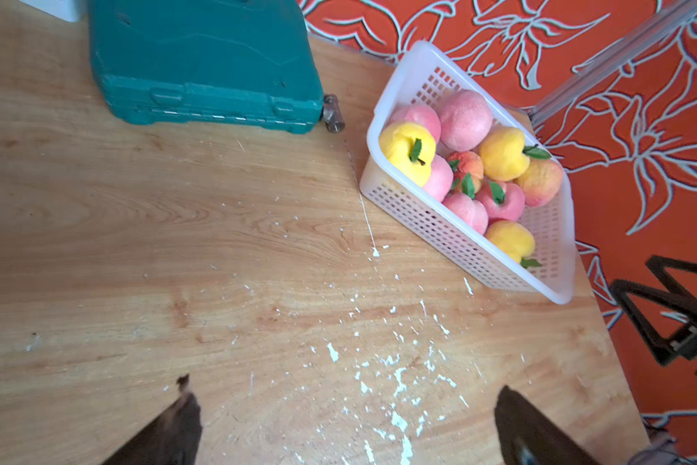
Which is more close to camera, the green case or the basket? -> green case
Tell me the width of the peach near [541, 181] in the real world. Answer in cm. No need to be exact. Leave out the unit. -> 6
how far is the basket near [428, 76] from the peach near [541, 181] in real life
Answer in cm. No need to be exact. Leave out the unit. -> 23
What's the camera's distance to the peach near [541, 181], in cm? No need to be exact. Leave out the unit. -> 44
